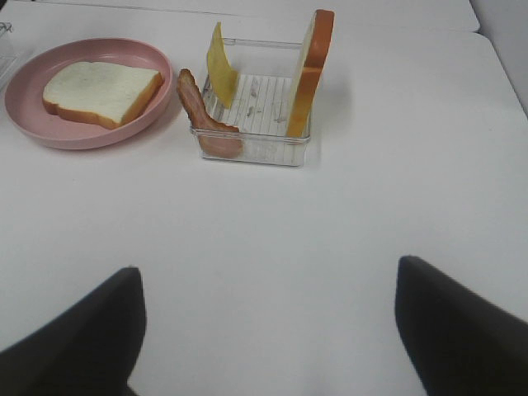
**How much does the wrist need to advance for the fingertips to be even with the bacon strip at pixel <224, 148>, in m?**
Roughly 0.346 meters ahead of the tips.

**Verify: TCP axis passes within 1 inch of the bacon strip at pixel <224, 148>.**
no

